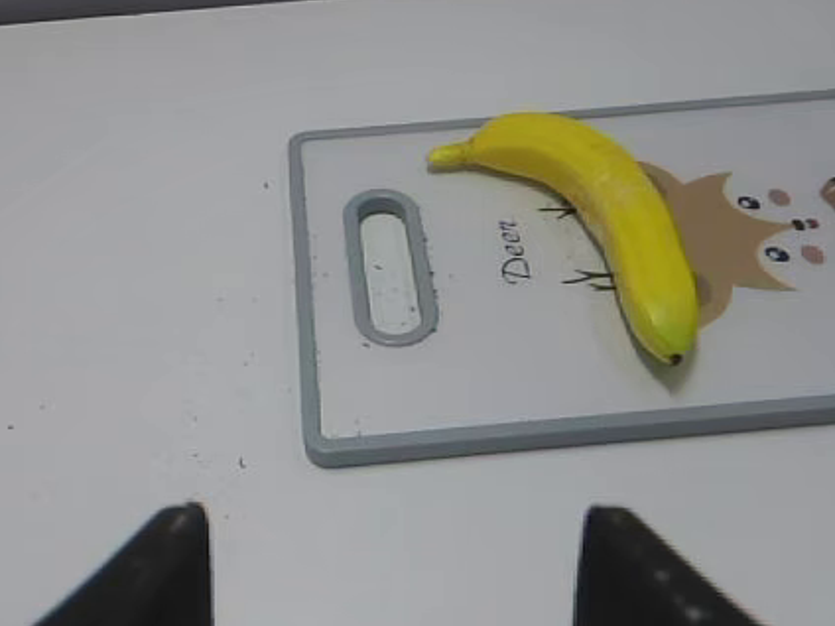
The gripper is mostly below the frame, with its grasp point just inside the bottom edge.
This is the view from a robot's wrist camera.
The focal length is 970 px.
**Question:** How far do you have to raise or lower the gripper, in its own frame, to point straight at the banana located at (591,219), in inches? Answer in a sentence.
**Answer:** You'd move 2.0 inches down.

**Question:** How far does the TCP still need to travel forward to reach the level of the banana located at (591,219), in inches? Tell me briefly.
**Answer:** 14.2 inches ahead.

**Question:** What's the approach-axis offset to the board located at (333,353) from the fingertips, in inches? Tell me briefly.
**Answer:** About 12.2 inches.

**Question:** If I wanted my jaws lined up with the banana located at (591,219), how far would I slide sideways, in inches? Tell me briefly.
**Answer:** For the banana located at (591,219): 4.1 inches right.

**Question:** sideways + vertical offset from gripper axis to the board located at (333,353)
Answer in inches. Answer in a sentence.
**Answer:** The gripper should go 0.8 inches left and 3.9 inches down.

